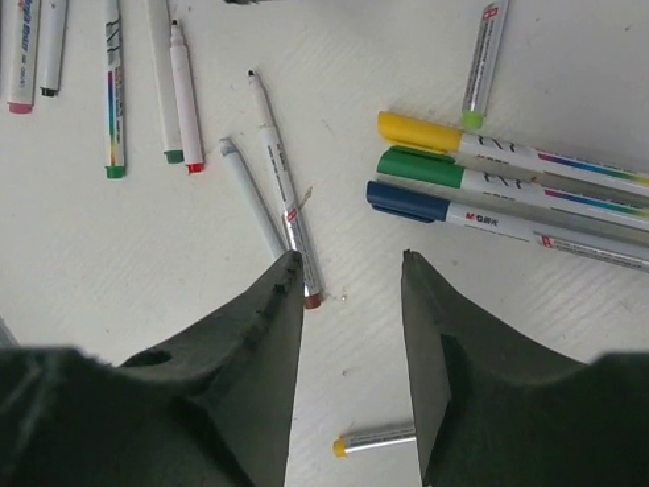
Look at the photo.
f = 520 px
**Question:** How far is the yellow pen cap at (x=410, y=132) from where the fingertips are in centimeters? Number only.
**Answer:** 11.6

**Question:** gripper to the green cap at (x=401, y=161): go left or go right?
**Answer:** right

**Question:** In the direction the gripper is pointing, how far off is the green cap at (x=401, y=161) in centimeters? Number only.
**Answer:** 9.5

